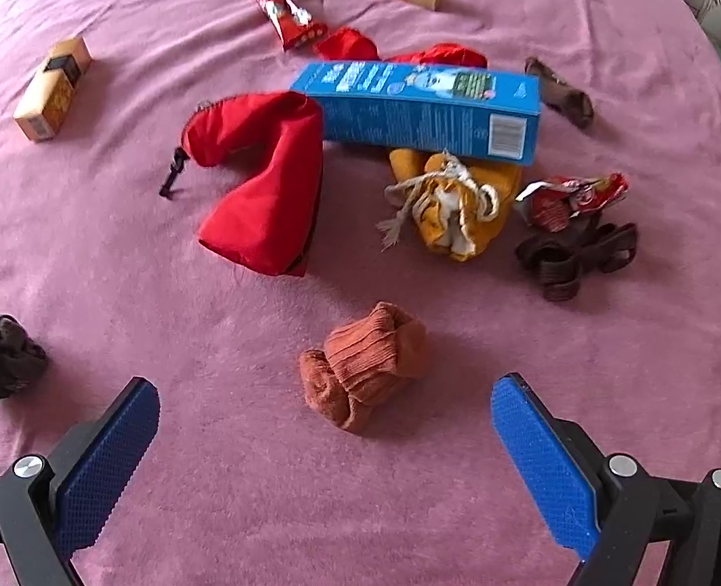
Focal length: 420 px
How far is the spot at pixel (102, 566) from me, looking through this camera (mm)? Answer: ~190 mm
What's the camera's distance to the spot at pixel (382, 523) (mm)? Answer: ~219 mm
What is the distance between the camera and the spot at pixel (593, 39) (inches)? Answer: ~15.8 in
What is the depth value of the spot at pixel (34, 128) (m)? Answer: ~0.281 m
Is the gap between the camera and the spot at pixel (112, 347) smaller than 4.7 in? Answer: No
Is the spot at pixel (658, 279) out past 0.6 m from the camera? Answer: No
